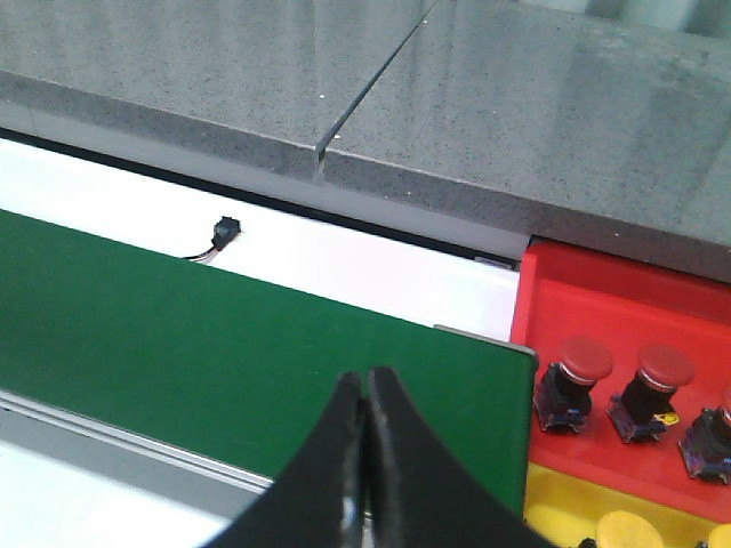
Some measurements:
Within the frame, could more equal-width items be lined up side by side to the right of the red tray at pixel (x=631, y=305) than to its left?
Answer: no
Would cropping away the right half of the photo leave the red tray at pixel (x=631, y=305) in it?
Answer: no
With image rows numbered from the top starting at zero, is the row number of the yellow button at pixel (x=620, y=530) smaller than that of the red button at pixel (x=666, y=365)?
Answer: no
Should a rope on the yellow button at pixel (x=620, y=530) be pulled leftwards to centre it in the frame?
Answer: yes
